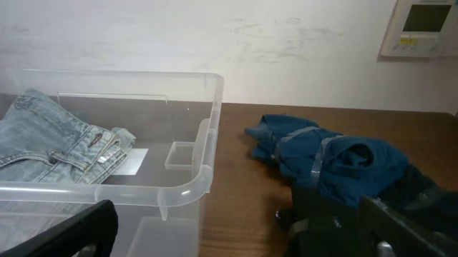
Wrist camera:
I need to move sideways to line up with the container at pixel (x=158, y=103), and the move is 5in to the left.
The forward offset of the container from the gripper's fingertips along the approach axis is 12in.
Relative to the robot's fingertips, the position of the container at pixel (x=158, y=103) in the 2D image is higher.
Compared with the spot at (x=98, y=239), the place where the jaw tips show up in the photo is higher.
